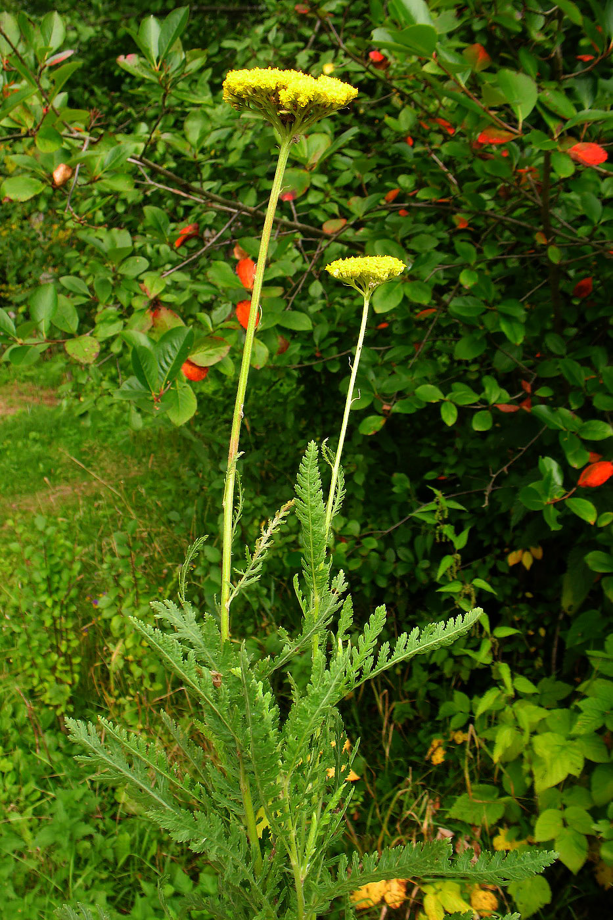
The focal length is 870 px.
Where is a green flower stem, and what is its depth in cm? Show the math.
Pixel: (243, 389)
Edge pixels: (221, 636), (284, 139)
Size in pixels = sqrt((284 - 221)**2 + (636 - 139)**2) = 501 px
True size ~ 34.3 cm
Depth = focal length * true size / size in pixels = 870 * 34.3 / 501 = 59.6 cm
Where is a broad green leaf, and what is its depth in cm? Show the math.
Pixel: (172, 352)
Edge pixels: (160, 386), (183, 326)
Size in pixels = sqrt((183 - 160)**2 + (386 - 326)**2) = 64 px
True size ~ 6.3 cm
Depth = focal length * true size / size in pixels = 870 * 6.3 / 64 = 85.6 cm
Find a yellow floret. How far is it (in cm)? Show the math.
Pixel: (286, 94)
Edge pixels: (224, 89), (355, 98)
Size in pixels = sqrt((355 - 224)**2 + (98 - 89)**2) = 131 px
True size ~ 9.1 cm
Depth = focal length * true size / size in pixels = 870 * 9.1 / 131 = 60.4 cm
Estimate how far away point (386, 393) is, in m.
1.150
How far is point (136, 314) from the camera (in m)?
1.029
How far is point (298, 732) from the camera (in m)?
0.567
